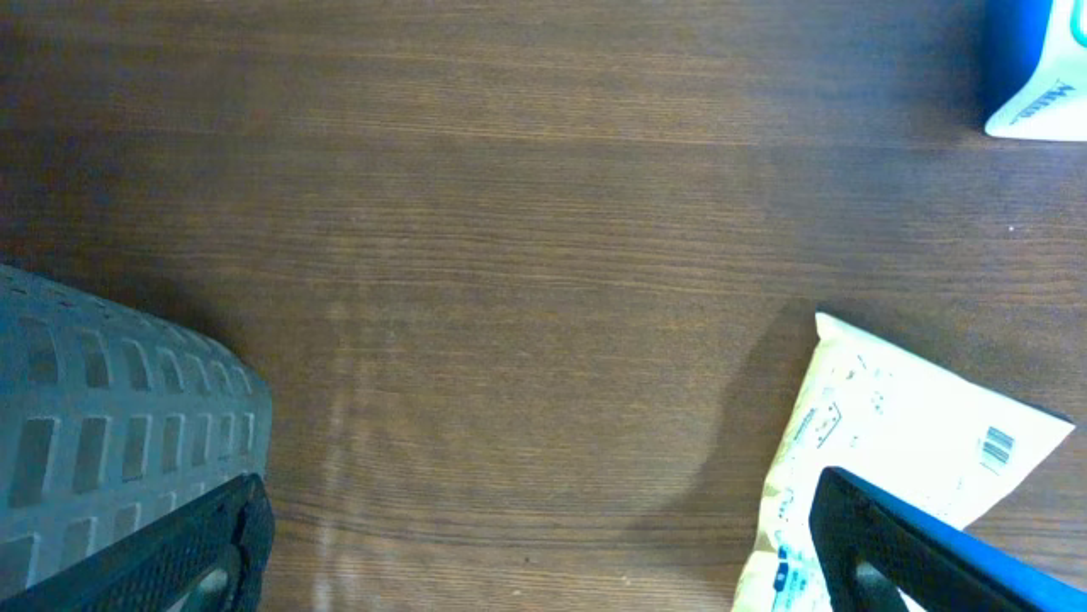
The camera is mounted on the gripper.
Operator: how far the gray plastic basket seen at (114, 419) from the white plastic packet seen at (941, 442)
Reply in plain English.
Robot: Just about 38.2 centimetres.
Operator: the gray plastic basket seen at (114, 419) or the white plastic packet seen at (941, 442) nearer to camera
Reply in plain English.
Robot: The nearer one is the gray plastic basket.
